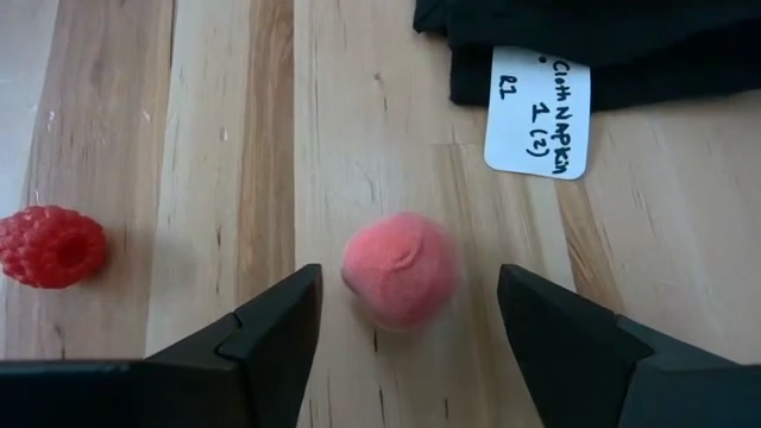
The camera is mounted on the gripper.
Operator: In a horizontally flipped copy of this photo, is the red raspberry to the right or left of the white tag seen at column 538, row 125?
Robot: Right
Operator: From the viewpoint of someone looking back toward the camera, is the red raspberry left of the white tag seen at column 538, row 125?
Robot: No
